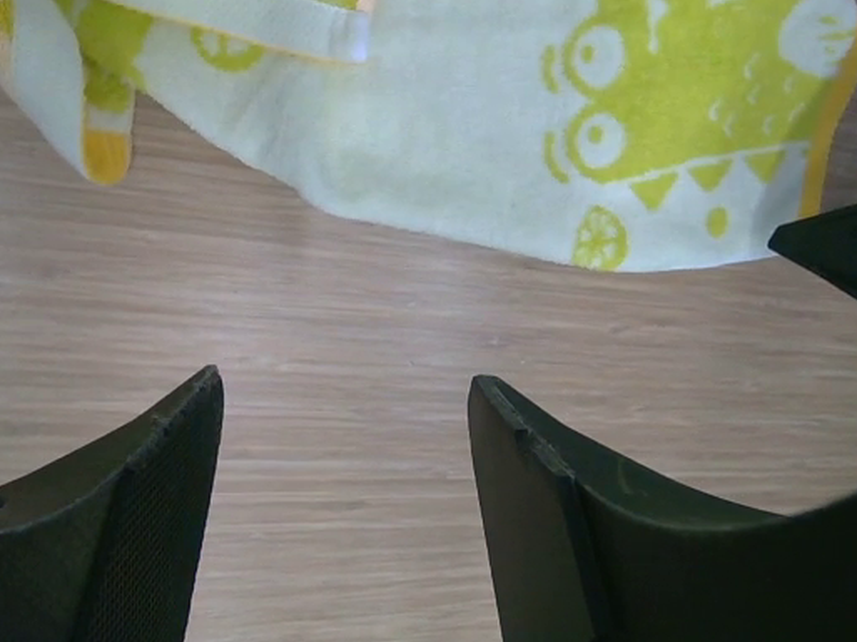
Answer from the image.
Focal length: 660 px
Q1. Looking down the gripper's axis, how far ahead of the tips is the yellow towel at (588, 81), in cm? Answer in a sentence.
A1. The forward offset of the yellow towel at (588, 81) from the gripper's fingertips along the gripper's pointing direction is 16.8 cm.

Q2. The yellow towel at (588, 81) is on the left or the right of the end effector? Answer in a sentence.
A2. Relative to my fingers, the yellow towel at (588, 81) is on my right.

